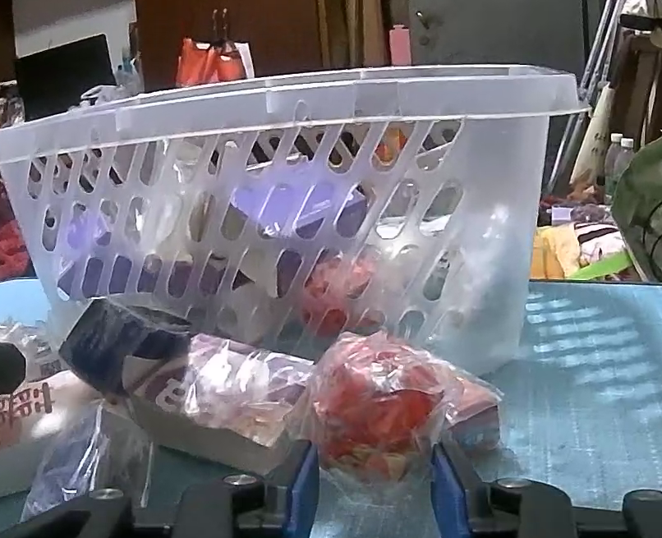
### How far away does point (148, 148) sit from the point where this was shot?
Approximately 0.24 metres.

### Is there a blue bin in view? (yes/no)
no

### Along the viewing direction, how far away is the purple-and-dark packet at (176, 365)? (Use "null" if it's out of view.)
The depth is 0.22 metres.

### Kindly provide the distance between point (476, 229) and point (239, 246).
Somewhere around 0.10 metres.

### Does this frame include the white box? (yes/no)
yes

